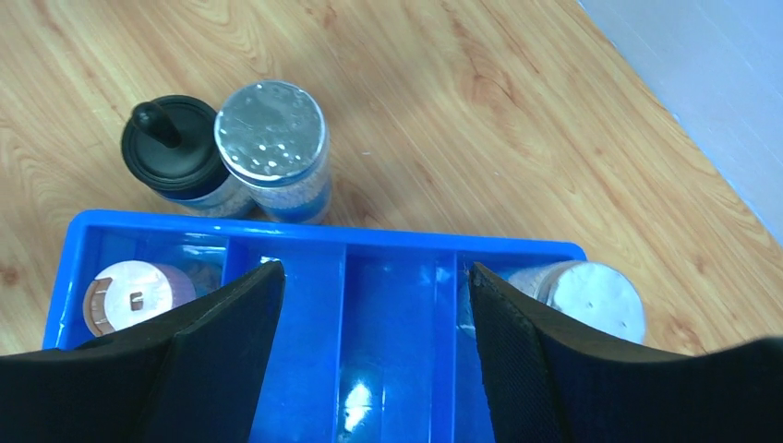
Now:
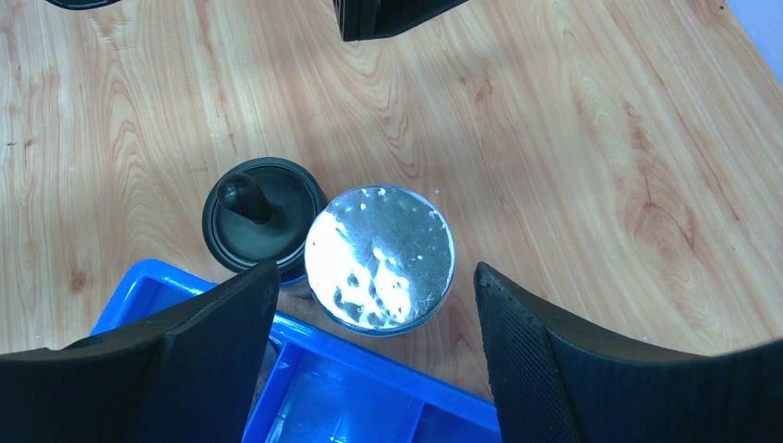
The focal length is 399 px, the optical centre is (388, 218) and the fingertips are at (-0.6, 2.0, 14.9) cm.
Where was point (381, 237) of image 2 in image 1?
[268, 116]
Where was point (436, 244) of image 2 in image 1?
[307, 111]
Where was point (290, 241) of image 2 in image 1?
[202, 154]
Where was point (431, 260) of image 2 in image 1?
[307, 122]
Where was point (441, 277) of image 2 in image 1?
[317, 129]
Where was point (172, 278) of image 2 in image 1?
[111, 220]
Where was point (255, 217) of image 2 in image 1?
[167, 139]
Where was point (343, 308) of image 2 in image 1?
[255, 171]
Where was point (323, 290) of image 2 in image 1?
[237, 161]
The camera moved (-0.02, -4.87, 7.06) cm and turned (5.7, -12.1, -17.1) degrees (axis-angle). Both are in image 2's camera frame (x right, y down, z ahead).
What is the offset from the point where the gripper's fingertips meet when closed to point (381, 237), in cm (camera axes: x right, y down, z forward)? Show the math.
Same point in image 1: (268, 116)
Lens distortion: small
Without the rotation = (268, 116) rotated by (-5.7, 12.1, 17.1) degrees = (383, 143)
Disparity in y = 143 − 237 = -94 px
Pixels from centre = 143 − 218 = -75 px
Depth = (focal length × move down − pixels from centre × move ahead) ÷ disparity = (399 × (-4.87) − (-75) × 7.06) ÷ (-94) = (-1943.13 − (-529.5)) ÷ (-94) = -1413.63 ÷ (-94) = 15.0 cm
Right of the camera = (x − centre x) × depth ÷ focal length = (381 − 388) × 15.0 ÷ 399 = -0.3 cm
Down from the camera = (y − centre y) × depth ÷ focal length = (237 − 218) × 15.0 ÷ 399 = 0.7 cm
Offset = (right, down, depth) − fingertips = (-0.3, 0.7, 15.0) − (-0.6, 2.0, 14.9) = (0.3, -1.3, 0.1) cm
If I closed now, would that point be between the fingertips? maybe
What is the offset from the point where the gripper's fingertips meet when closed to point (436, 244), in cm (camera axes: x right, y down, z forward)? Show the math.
Same point in image 1: (307, 111)
Lens distortion: small
Without the rotation = (307, 111) rotated by (-5.7, 12.1, 17.1) degrees = (420, 147)
Disparity in y = 147 − 244 = -97 px
Pixels from centre = 147 − 218 = -71 px
Depth = (focal length × move down − pixels from centre × move ahead) ÷ disparity = (399 × (-4.87) − (-71) × 7.06) ÷ (-97) = (-1943.13 − (-501.26)) ÷ (-97) = -1441.87 ÷ (-97) = 14.9 cm
Right of the camera = (x − centre x) × depth ÷ focal length = (436 − 388) × 14.9 ÷ 399 = 1.8 cm
Down from the camera = (y − centre y) × depth ÷ focal length = (244 − 218) × 14.9 ÷ 399 = 1.0 cm
Offset = (right, down, depth) − fingertips = (1.8, 1.0, 14.9) − (-0.6, 2.0, 14.9) = (2.4, -1.0, 0.0) cm
If I closed now, would that point be between the fingertips? maybe
